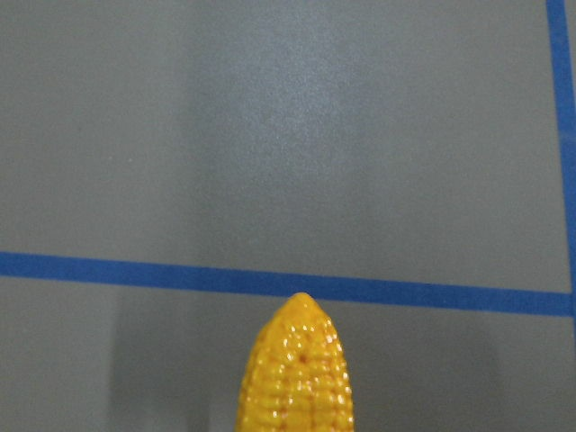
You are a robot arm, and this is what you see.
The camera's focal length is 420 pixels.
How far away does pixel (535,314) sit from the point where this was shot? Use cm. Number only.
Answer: 17.4
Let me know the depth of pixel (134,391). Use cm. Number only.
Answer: 16.0
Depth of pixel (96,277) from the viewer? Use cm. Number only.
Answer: 16.9
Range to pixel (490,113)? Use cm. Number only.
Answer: 19.3
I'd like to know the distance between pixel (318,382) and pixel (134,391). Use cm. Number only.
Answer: 7.6
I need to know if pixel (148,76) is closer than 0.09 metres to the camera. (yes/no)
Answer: no
